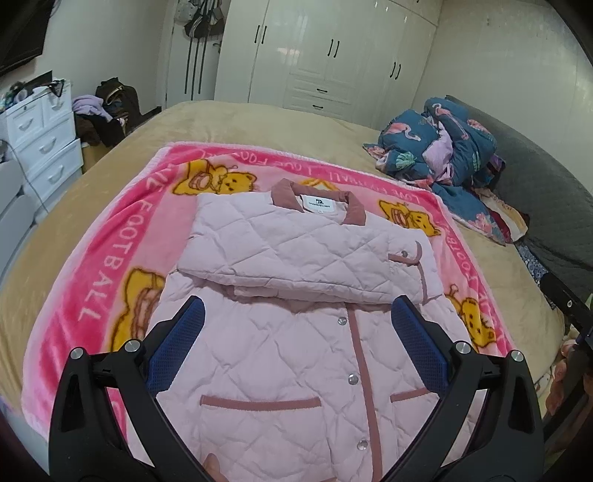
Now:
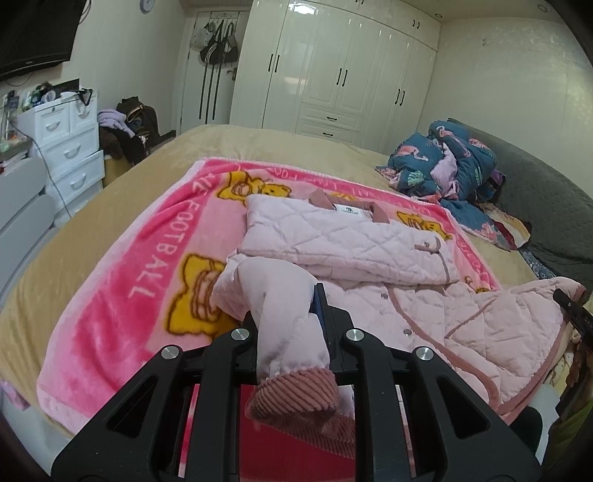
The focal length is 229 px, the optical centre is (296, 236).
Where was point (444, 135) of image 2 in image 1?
[440, 114]
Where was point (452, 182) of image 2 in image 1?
[447, 166]
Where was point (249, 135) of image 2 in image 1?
[228, 111]
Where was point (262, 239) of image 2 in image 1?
[198, 256]
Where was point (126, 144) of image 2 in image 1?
[103, 128]
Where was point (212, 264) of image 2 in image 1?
[154, 280]
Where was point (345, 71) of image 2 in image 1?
[337, 42]
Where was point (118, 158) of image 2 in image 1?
[96, 144]
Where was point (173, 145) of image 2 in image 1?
[143, 130]
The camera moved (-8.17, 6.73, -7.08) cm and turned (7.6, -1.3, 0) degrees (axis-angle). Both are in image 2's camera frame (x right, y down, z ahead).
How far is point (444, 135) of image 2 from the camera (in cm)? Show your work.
Same point in image 1: (440, 114)
Lens distortion: too large to triangulate
Depth by eye ≈ 113.3 cm
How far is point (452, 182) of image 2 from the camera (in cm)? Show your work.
Same point in image 1: (447, 166)
Lens distortion: too large to triangulate
Depth by eye ≈ 102.6 cm
